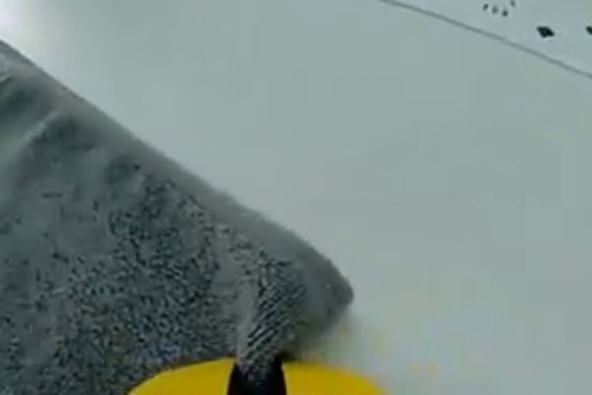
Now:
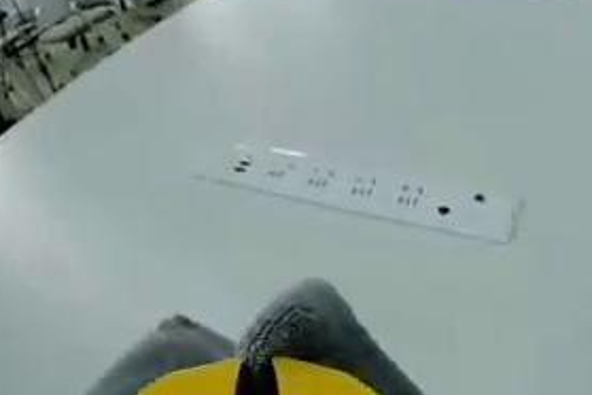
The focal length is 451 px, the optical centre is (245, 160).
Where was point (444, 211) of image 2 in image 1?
[545, 32]
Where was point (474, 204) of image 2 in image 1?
[584, 36]
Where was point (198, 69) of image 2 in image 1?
out of view
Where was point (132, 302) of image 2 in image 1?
[84, 91]
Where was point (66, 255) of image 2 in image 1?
[27, 42]
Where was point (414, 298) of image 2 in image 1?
[506, 133]
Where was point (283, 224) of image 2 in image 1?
[316, 9]
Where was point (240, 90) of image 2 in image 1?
out of view
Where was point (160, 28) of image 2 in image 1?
out of view
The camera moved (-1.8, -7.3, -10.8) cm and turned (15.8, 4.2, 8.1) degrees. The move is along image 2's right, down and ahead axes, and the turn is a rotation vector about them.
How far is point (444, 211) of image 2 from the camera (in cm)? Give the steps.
Match in image 1: (545, 32)
Lens distortion: too large to triangulate
Depth by eye: about 33.4 cm
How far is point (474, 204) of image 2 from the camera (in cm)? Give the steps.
Match in image 1: (584, 36)
Lens distortion: too large to triangulate
Depth by eye: about 33.0 cm
